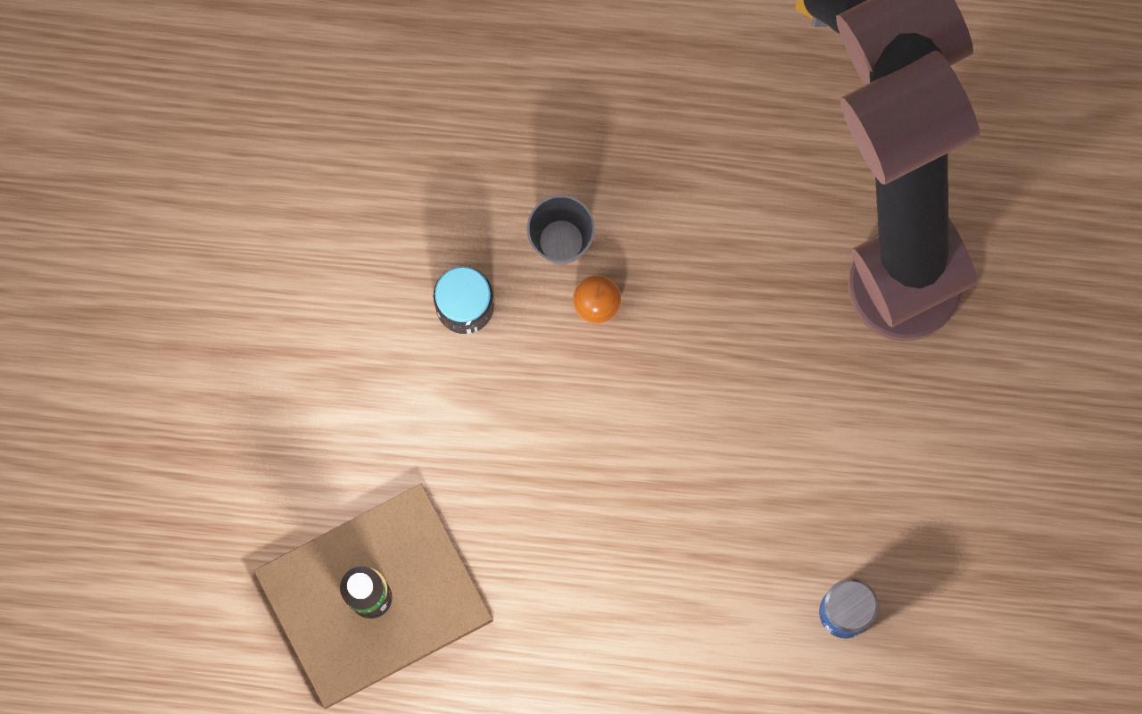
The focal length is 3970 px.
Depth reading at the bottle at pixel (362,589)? Roughly 4.70 m
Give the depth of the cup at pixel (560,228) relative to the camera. Roughly 5.03 m
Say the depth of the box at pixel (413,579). Roughly 4.94 m
